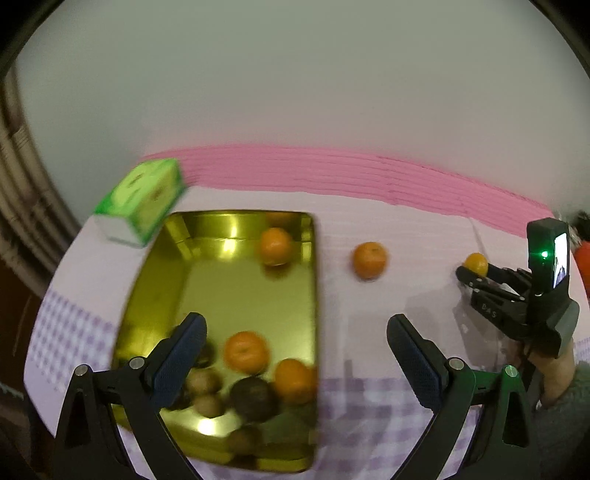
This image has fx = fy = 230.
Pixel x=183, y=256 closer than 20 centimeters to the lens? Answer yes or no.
No.
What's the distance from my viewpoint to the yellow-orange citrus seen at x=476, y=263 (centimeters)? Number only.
21.6
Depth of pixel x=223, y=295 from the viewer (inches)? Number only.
8.8
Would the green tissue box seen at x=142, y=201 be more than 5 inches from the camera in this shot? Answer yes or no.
Yes.
